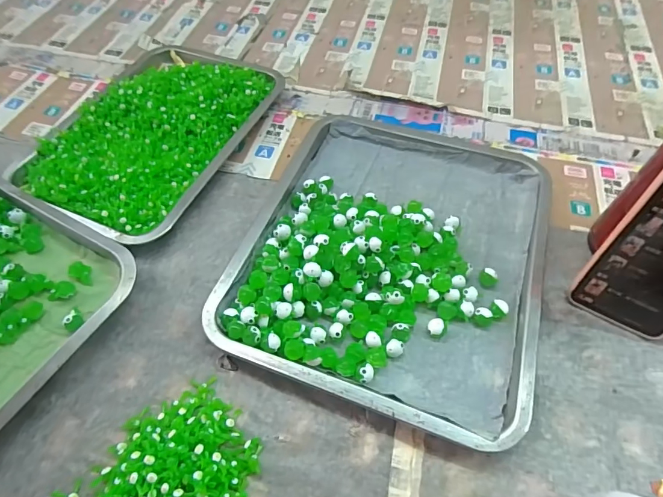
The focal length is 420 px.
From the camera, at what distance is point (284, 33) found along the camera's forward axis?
0.634m

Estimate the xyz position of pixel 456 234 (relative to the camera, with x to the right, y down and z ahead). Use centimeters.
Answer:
(12.1, -1.4, 41.5)

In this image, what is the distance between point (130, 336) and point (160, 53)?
1.375ft

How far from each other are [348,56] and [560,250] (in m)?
0.385

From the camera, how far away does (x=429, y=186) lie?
458mm

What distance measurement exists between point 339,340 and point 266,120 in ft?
0.992

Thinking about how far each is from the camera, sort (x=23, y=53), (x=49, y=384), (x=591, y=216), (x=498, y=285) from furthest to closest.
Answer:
(x=23, y=53)
(x=591, y=216)
(x=498, y=285)
(x=49, y=384)

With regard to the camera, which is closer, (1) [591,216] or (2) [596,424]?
(2) [596,424]

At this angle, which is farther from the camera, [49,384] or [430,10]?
[430,10]

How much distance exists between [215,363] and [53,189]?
0.255 meters

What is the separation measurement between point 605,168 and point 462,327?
0.908ft

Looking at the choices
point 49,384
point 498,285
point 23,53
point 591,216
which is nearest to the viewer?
point 49,384

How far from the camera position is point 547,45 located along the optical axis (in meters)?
0.620

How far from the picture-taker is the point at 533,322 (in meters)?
0.349

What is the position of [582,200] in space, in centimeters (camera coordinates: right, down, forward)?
(26.2, -5.1, 45.4)

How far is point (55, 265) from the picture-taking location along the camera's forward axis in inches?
14.70

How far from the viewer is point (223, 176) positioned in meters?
0.459

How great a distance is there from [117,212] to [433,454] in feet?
1.167

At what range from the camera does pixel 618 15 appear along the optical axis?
67.0 centimetres

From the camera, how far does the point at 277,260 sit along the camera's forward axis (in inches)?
14.65

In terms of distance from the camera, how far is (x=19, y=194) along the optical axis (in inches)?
16.16

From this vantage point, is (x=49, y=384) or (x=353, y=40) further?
(x=353, y=40)

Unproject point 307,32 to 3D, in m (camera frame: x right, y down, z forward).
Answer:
(-0.038, -0.331, 0.638)
